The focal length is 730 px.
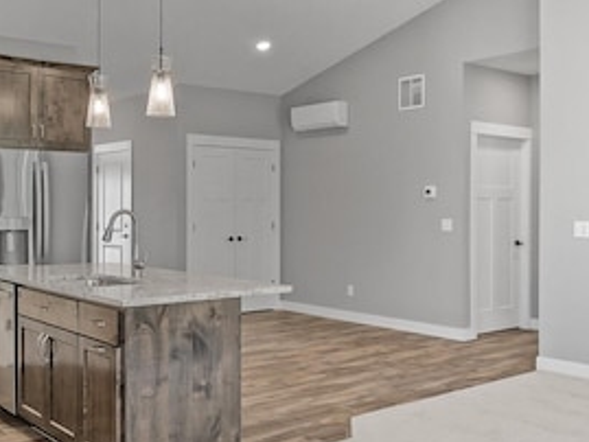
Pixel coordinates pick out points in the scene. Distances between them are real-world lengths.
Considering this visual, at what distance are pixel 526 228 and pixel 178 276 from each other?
4.89 meters

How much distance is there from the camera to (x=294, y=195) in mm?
8785

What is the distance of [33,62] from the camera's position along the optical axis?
20.2ft

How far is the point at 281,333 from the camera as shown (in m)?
7.23

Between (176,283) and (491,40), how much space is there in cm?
422

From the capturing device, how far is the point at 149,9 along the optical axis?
21.2 feet

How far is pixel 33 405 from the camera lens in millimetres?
3967

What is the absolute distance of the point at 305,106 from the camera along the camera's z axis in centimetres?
850

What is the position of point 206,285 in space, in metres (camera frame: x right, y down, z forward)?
(-0.43, 0.31, 3.51)

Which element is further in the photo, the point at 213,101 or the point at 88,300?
the point at 213,101

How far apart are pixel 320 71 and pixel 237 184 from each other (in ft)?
5.34

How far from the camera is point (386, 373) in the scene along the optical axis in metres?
5.57

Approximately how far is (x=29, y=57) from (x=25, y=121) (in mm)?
647

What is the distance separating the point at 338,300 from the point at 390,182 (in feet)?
5.03

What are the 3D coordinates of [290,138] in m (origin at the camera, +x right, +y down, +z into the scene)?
(-0.06, -1.00, 8.85)

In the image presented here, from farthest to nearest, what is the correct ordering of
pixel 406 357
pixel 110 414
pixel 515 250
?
pixel 515 250 → pixel 406 357 → pixel 110 414

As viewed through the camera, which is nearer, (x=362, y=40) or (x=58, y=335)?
(x=58, y=335)

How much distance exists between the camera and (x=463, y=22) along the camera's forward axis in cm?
682

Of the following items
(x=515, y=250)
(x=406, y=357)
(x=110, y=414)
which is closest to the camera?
(x=110, y=414)

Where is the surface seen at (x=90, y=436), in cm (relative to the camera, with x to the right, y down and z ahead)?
(-96, 101, 338)

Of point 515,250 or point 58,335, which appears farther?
point 515,250

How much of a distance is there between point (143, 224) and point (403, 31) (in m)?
3.44

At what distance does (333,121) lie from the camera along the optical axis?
26.3 ft
